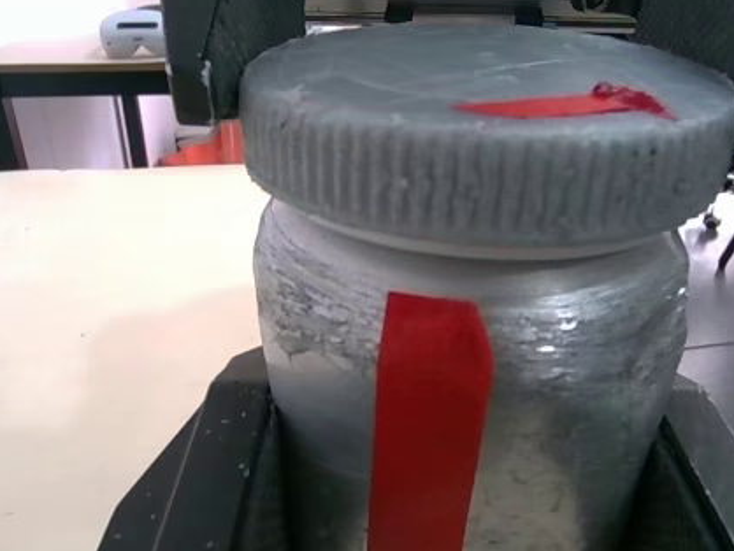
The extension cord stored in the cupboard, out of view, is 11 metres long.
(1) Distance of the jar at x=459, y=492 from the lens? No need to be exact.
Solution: Roughly 0.06 m from the viewpoint.
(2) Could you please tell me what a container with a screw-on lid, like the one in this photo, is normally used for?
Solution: It is normally used for storing things and keeping them sealed inside.
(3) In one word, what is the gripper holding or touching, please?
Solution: Jar
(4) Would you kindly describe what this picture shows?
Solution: A close-up view shows a grey jar with a ridged lid and red tape on it between dark gripper fingers, with a pale tabletop beside it.
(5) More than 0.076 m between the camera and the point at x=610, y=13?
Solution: yes
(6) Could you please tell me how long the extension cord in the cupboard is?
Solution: 11 metres long
